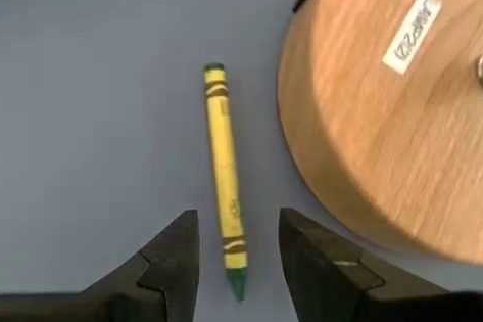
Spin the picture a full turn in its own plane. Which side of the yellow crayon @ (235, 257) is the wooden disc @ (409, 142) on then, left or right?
right

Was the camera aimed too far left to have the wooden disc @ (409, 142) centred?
yes

